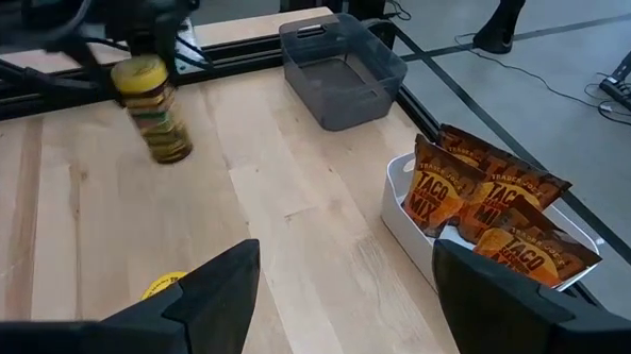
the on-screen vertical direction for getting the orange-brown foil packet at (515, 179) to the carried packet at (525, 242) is down
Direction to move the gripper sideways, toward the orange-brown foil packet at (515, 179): right.
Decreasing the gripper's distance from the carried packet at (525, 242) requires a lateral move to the right.
